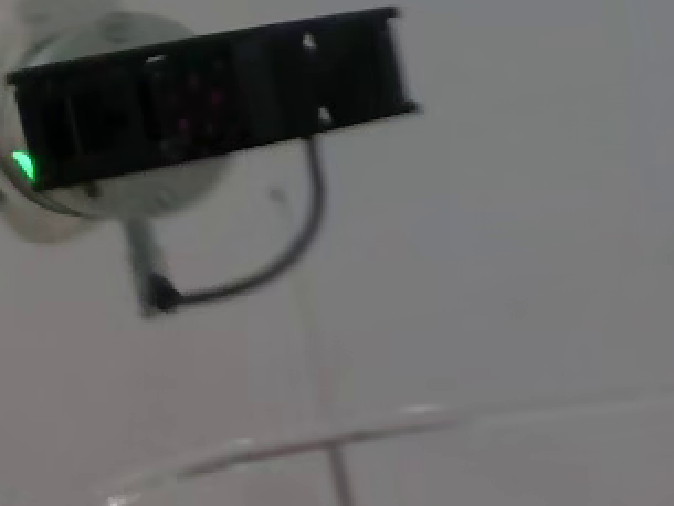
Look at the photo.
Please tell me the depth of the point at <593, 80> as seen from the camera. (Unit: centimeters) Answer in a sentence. The z-distance from the camera to the point at <593, 80> is 86.9 cm.
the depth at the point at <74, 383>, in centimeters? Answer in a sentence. The point at <74, 383> lies at roughly 82.1 cm from the camera.
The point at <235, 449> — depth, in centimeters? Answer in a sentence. Relative to the camera, the point at <235, 449> sits at a depth of 83.6 cm.
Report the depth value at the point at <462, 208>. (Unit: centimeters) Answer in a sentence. Measured from the camera, the point at <462, 208> is 86.1 cm away.
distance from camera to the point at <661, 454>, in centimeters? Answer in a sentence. From the viewpoint of this photo, the point at <661, 454> is 88.2 cm away.
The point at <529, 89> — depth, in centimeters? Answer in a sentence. The depth of the point at <529, 89> is 86.3 cm.
